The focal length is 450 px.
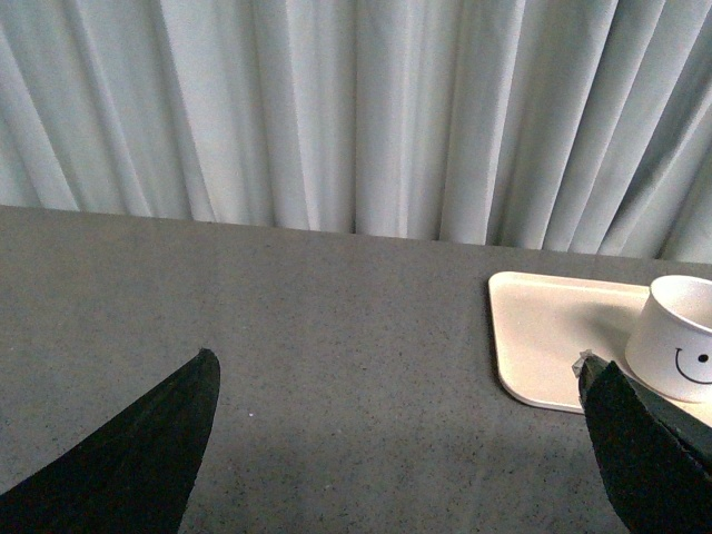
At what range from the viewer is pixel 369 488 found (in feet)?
1.09

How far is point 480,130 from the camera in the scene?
57.9 cm

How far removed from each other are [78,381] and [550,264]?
0.60 metres

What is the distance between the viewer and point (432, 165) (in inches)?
25.77

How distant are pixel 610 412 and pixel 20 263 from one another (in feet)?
2.48

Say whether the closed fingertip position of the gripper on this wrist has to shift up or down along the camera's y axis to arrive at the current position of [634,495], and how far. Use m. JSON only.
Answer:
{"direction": "down", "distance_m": 0.020}

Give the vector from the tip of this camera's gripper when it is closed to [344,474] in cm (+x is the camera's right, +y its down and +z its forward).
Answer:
(-1.8, 13.5, 24.2)

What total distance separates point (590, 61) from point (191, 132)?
20.39 inches

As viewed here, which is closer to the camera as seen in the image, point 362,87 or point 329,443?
point 329,443

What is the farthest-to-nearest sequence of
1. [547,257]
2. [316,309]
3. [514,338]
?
[547,257]
[316,309]
[514,338]

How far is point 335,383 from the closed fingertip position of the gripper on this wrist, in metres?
0.34

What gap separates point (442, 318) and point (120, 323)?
0.37 m

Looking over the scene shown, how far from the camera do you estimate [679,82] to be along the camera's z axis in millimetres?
518

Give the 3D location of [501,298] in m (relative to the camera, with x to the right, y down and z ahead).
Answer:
(0.183, 0.032, 0.558)

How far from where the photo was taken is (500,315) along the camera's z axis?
1.724 feet

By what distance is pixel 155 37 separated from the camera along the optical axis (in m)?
0.58

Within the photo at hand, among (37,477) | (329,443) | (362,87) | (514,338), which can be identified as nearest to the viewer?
(37,477)

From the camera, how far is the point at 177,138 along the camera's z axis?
655 mm

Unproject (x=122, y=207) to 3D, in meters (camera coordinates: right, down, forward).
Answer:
(-0.405, -0.115, 0.769)

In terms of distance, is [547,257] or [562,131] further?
[547,257]

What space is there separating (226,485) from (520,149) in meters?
0.55

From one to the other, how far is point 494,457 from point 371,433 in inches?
4.03

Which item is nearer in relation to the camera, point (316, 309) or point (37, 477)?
point (37, 477)

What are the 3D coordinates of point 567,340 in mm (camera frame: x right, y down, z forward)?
(234, 74, 486)

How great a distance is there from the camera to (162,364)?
0.45 m

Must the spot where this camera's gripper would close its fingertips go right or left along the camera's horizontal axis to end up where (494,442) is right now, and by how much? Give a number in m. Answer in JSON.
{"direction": "right", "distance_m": 0.108}

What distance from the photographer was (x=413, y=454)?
1.183 feet
